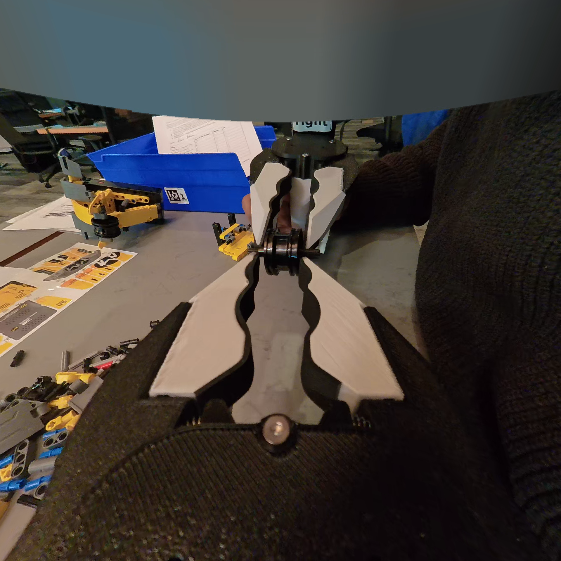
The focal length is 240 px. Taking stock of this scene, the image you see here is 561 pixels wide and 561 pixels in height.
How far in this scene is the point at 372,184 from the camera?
0.319 m

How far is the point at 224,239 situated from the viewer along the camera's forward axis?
327 millimetres

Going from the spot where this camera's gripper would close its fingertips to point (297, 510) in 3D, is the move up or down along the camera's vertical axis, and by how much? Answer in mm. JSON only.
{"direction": "down", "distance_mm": 55}

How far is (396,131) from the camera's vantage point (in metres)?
1.666

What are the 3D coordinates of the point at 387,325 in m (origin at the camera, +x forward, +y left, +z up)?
(0.085, -0.039, -0.016)

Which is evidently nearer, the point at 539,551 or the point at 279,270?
the point at 539,551

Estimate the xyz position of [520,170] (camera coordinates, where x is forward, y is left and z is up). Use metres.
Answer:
(0.122, -0.124, 0.057)

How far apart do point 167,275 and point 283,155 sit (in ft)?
0.673

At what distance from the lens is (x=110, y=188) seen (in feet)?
1.173

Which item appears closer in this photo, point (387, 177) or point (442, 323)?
point (442, 323)

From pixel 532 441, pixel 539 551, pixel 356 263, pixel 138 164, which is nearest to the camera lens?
pixel 539 551

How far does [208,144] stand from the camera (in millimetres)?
510

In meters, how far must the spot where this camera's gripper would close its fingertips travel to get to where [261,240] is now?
0.018

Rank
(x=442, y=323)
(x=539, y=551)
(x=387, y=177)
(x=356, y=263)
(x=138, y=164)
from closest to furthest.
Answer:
(x=539, y=551) → (x=442, y=323) → (x=356, y=263) → (x=387, y=177) → (x=138, y=164)

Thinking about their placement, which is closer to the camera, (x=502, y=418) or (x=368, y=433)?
(x=368, y=433)

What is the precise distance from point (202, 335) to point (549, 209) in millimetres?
156

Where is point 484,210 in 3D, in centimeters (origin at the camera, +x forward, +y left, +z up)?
(15.0, -13.0, 4.5)

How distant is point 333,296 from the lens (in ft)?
0.324

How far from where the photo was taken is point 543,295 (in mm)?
112

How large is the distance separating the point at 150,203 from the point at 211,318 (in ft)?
1.246

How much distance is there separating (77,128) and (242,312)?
8.243 feet

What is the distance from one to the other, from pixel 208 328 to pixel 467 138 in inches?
9.50

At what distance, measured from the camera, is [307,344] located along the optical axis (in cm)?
7.8

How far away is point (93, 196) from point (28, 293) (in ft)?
0.490

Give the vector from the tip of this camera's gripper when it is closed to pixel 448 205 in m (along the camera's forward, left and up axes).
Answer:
(0.052, -0.146, 0.051)

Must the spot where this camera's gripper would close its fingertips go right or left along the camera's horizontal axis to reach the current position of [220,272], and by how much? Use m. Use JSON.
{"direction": "left", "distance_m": 0.077}

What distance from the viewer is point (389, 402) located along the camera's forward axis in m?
0.062
